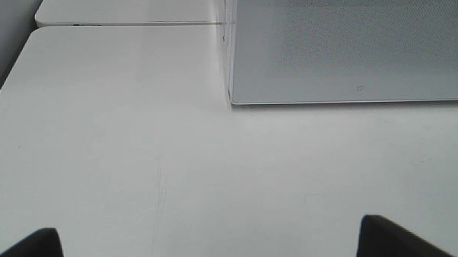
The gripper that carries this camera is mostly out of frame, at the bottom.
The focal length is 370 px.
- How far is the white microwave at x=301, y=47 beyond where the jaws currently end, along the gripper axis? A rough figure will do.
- 15 in.
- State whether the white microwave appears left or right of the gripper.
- Right.
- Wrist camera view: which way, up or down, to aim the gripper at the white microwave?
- Up.
